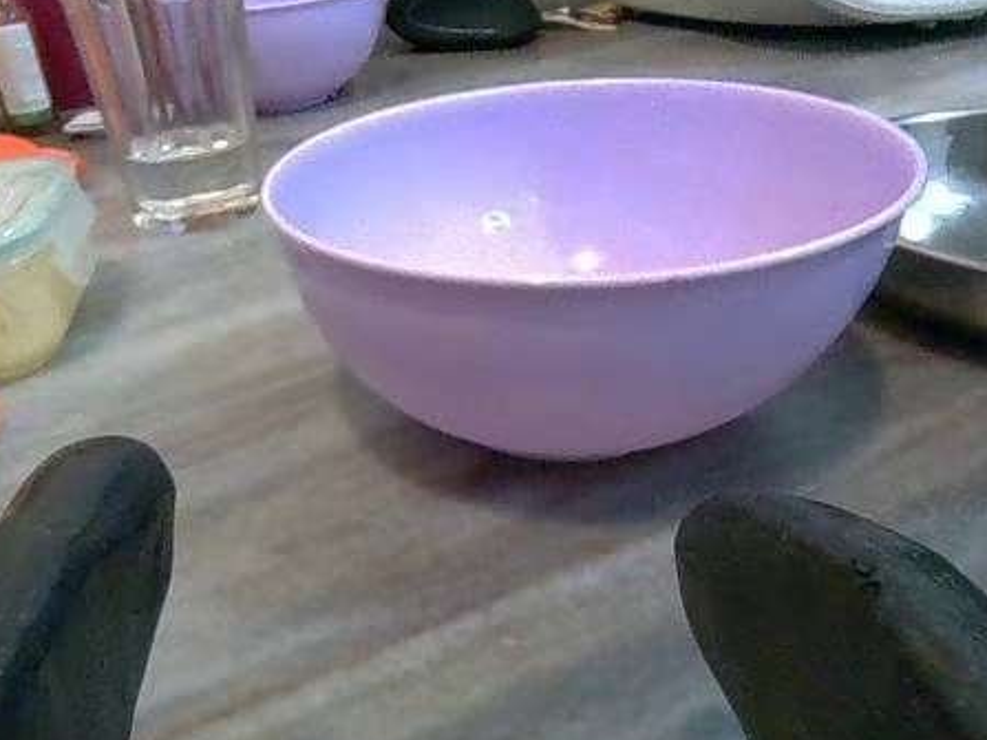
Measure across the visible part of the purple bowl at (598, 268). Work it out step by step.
True span ≈ 11.7 cm
Opposite edges: (293, 280), (889, 258)
Span in pixels = √((889 - 293)² + (280 - 258)²) = 596 px
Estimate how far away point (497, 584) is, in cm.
18.5
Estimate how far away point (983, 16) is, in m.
0.55
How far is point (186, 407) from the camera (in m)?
0.26
